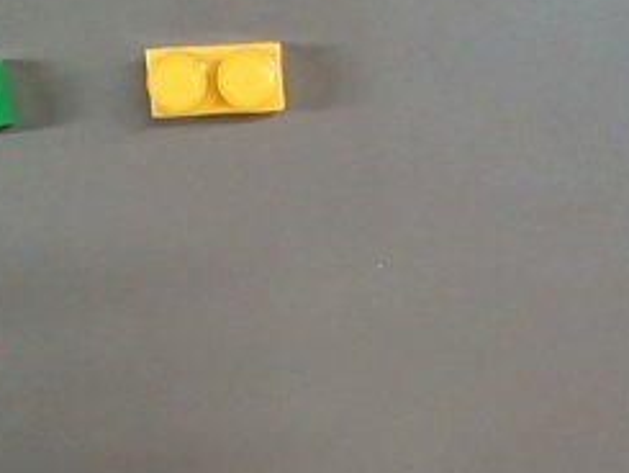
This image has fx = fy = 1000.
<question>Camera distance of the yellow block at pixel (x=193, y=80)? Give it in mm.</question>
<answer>It's roughly 449 mm from the lens.</answer>
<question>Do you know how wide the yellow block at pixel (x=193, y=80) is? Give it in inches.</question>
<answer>About 1.3 in.</answer>
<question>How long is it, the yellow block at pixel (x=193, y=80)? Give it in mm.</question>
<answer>Somewhere around 60 mm.</answer>
